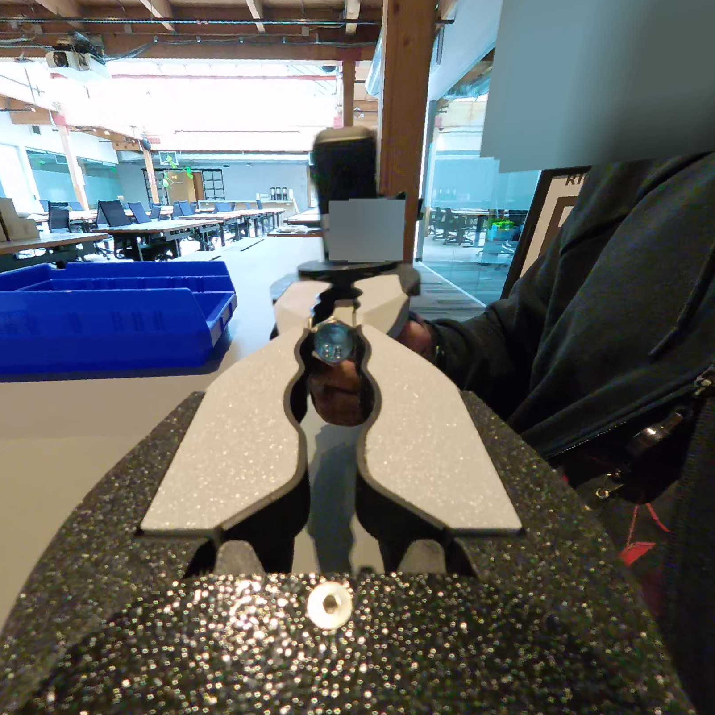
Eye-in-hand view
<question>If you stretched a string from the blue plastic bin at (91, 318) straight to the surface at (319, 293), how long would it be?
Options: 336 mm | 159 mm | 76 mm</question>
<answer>336 mm</answer>
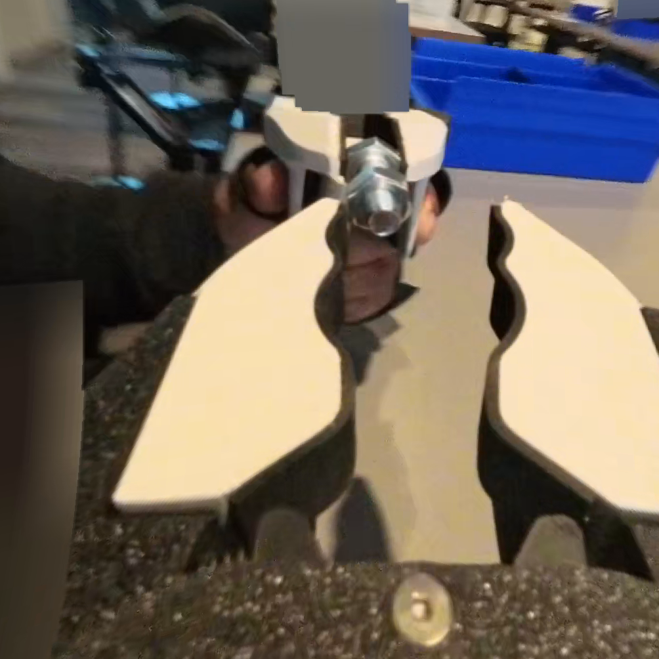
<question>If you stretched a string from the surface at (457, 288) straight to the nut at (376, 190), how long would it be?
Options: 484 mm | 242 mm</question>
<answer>242 mm</answer>
